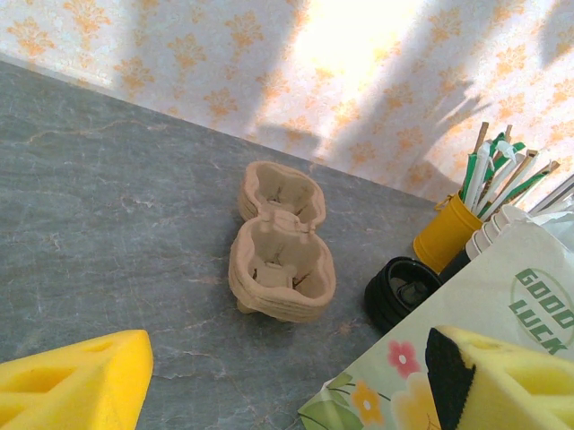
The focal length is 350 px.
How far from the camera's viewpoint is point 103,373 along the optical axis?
7.2 cm

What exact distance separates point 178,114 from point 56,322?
402mm

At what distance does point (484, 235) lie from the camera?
1.447 ft

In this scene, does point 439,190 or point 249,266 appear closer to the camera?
point 249,266

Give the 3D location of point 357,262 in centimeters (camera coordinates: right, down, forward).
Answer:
(10.7, 6.8, 50.7)

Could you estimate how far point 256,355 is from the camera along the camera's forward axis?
1.130ft

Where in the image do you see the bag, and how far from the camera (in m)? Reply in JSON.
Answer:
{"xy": [475, 291], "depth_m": 0.178}

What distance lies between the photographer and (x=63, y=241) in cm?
34.6

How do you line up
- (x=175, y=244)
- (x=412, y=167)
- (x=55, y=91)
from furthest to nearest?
(x=412, y=167) → (x=55, y=91) → (x=175, y=244)

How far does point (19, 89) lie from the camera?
477 millimetres

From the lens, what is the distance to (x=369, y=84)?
0.602m

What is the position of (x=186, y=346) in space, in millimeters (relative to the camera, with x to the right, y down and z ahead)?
(-88, 120, 323)

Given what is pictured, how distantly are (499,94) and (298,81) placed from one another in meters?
0.369

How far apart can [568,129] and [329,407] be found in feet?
2.452

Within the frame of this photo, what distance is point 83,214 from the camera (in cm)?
37.8

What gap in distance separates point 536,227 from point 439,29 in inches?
20.24

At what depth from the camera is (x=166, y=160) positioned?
495 millimetres

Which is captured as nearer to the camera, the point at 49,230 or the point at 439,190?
the point at 49,230
